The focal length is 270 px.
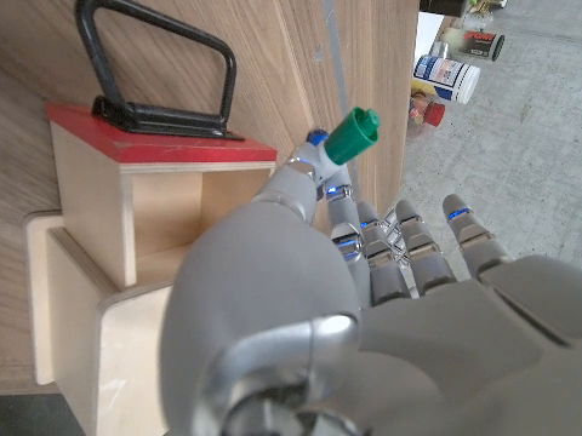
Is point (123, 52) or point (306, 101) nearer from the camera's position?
point (123, 52)

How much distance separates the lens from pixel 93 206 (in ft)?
0.586

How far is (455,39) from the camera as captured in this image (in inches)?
38.65

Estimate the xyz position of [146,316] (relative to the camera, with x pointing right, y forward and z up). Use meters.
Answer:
(-0.087, 0.178, -0.056)

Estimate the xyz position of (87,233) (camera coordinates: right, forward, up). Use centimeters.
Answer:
(-12.7, 19.3, -1.0)

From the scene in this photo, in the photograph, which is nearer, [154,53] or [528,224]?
[154,53]

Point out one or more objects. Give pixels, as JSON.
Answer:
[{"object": "green-capped marker", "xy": [352, 133]}]

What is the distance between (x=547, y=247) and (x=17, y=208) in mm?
1087

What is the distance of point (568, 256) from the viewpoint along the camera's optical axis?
2.240 feet

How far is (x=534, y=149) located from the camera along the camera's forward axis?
2.859 ft

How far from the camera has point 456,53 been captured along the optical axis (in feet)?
3.276

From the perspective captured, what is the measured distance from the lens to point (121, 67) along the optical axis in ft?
0.704

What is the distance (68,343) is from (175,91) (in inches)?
7.68

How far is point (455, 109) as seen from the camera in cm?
106.0

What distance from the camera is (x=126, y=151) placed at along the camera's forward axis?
0.484ft

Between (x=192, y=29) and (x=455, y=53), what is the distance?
3.847 ft

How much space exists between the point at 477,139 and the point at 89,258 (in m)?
1.186

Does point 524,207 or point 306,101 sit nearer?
point 306,101
